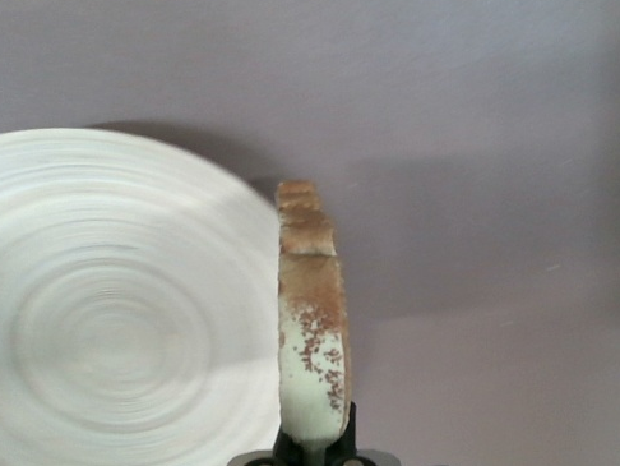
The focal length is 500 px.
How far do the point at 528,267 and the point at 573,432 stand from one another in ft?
0.56

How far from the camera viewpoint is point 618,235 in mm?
358

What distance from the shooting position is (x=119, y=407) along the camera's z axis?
0.35m

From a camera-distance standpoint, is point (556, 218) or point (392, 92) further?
point (556, 218)

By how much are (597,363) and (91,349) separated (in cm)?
39.1

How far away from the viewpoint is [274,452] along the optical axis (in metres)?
0.13

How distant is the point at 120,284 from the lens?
32.6 cm

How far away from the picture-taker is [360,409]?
38.5 centimetres

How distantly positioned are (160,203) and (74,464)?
0.21 m

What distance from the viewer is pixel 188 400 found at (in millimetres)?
349

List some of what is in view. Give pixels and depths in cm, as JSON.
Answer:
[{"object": "toast", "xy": [313, 304], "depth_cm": 12.3}, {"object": "plate", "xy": [96, 337], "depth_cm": 33.9}]

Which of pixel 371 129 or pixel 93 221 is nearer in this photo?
pixel 93 221

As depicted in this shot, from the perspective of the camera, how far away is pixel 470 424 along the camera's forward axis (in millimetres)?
397

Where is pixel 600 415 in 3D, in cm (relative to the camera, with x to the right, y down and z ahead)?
(25.4, 16.0, 40.5)

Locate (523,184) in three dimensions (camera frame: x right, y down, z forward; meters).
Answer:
(0.153, -0.035, 0.342)

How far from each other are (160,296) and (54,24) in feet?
0.56

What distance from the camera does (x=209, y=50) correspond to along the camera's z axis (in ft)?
1.01

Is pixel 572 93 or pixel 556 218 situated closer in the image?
pixel 572 93
